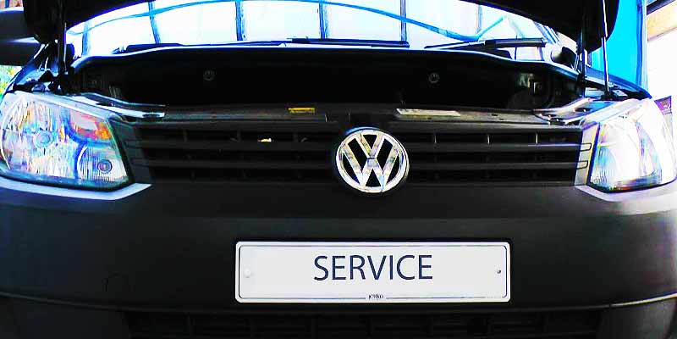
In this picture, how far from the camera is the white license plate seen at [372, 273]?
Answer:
1.95 m
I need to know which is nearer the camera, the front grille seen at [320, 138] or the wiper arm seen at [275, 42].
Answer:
the front grille
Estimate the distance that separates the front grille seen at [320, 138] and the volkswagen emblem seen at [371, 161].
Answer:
0.12 m
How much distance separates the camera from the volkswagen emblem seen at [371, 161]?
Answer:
1.99 m
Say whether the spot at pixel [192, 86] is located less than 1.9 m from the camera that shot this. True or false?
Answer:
false
